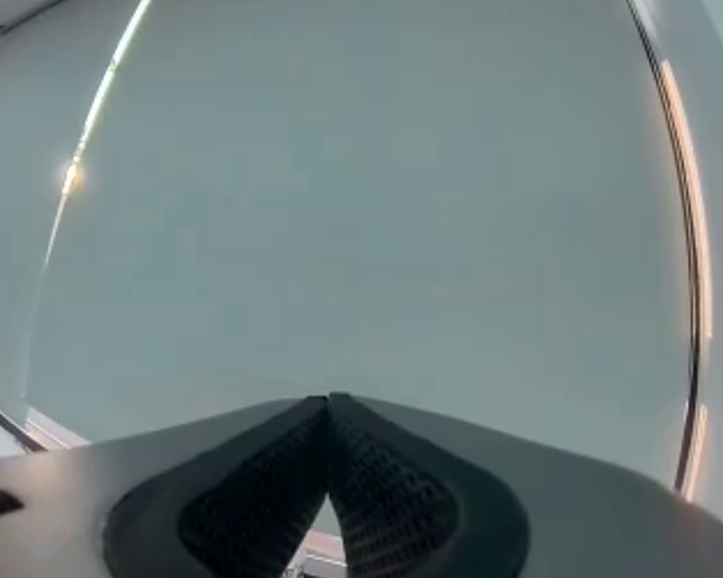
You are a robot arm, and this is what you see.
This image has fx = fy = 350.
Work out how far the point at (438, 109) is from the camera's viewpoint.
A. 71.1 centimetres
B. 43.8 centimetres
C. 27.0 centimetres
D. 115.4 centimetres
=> A
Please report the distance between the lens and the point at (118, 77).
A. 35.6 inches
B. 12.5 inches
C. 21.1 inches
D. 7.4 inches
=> A
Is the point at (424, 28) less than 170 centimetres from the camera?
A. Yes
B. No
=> A
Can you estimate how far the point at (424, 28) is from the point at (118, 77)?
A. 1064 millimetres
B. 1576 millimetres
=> A
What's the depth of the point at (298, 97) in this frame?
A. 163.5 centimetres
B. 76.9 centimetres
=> B
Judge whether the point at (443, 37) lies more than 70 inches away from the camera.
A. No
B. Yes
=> A
